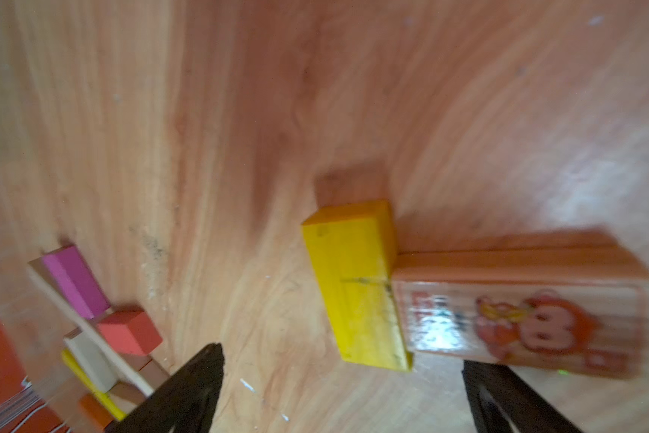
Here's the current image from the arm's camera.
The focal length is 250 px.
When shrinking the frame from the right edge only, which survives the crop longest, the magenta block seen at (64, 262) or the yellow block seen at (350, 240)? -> the magenta block
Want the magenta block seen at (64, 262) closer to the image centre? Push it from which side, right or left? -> left
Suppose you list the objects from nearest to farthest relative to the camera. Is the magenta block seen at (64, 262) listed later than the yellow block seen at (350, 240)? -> yes
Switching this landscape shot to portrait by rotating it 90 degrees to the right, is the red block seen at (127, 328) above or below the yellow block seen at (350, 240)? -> above
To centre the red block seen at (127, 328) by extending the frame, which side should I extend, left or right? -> left
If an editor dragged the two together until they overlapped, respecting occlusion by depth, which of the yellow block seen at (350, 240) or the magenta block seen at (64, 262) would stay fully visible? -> the yellow block
